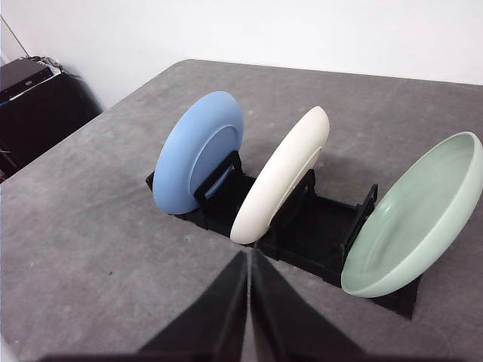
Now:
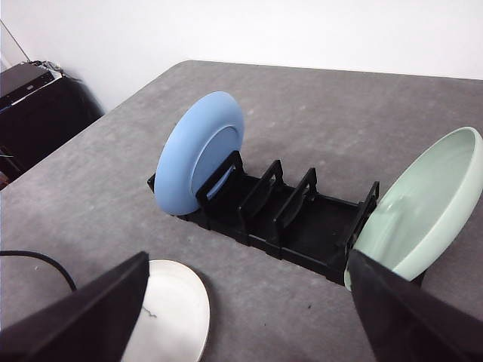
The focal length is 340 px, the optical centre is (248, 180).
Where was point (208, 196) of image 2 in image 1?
[206, 196]
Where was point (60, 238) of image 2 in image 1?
[57, 235]
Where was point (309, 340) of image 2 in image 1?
hidden
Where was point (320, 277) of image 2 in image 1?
[317, 279]
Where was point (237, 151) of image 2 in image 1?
[236, 152]
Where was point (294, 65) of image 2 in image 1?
[295, 66]
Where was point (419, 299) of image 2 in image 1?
on the gripper
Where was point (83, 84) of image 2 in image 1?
[82, 81]
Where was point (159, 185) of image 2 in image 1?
[158, 184]
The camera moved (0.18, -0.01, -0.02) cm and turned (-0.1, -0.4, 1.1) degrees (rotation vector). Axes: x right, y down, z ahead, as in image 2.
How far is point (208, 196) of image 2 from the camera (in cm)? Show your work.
Same point in image 1: (206, 196)
Lens distortion: small
Corrected for the turn = (206, 196) rotated by (0.1, 0.4, -1.1) degrees = (209, 196)
Shift in x = 209 - 208 = 1 px, too small to triangulate
Depth by eye ≈ 51.6 cm
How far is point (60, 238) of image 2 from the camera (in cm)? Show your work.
Same point in image 1: (57, 235)
Lens distortion: small
Corrected for the turn = (57, 235) rotated by (0.1, 0.4, -1.1) degrees = (61, 238)
Shift in x = 61 - 60 = 1 px, too small to triangulate
Depth by eye ≈ 61.4 cm
